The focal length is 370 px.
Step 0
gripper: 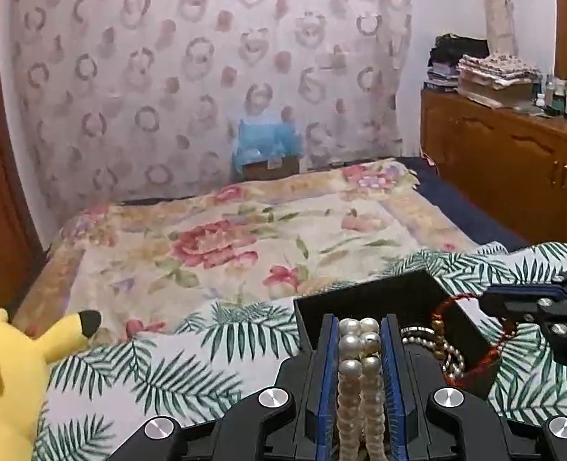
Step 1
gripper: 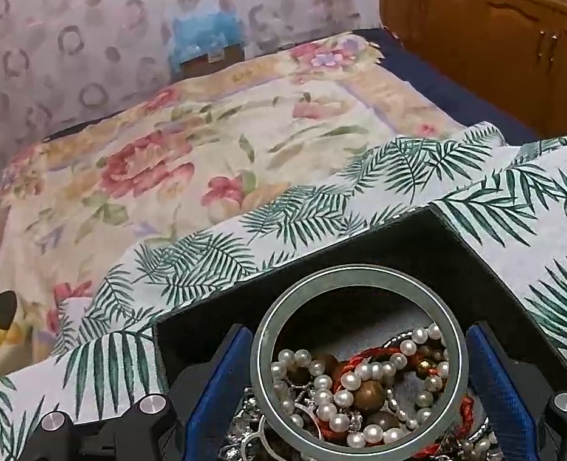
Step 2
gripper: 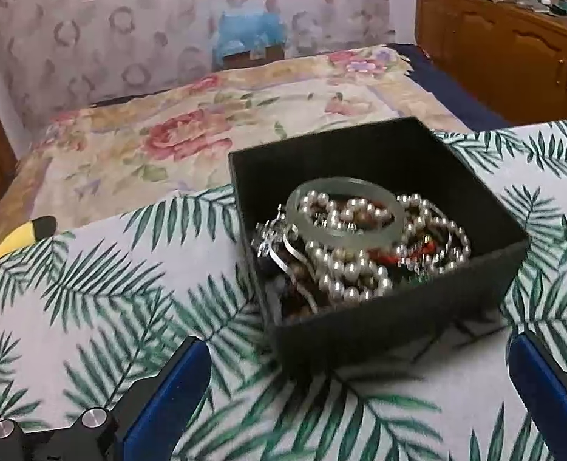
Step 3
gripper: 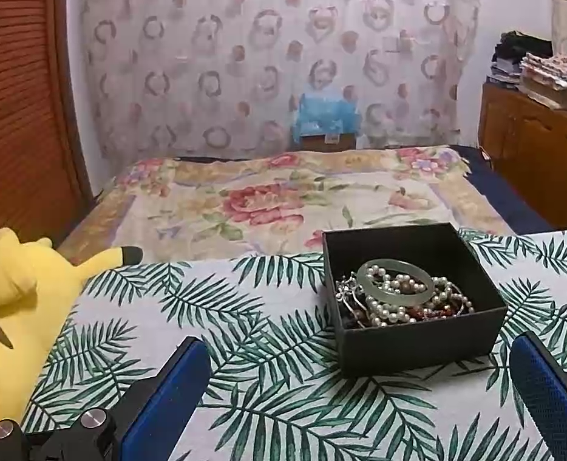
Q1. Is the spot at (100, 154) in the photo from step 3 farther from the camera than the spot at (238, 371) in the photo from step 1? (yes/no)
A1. Yes

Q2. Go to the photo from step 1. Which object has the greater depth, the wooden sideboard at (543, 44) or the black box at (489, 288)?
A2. wooden sideboard

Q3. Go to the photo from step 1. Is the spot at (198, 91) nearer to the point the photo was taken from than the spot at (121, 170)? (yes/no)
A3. No

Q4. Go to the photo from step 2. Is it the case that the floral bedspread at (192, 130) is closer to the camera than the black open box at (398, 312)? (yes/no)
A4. No

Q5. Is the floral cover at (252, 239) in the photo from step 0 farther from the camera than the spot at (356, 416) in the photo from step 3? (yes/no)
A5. Yes

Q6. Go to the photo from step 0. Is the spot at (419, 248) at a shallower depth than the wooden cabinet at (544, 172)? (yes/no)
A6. Yes

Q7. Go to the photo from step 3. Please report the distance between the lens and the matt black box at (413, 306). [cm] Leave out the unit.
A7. 29.3

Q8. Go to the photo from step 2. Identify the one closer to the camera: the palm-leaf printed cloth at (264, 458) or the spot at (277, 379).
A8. palm-leaf printed cloth at (264, 458)

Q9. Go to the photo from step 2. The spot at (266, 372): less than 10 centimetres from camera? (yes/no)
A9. No

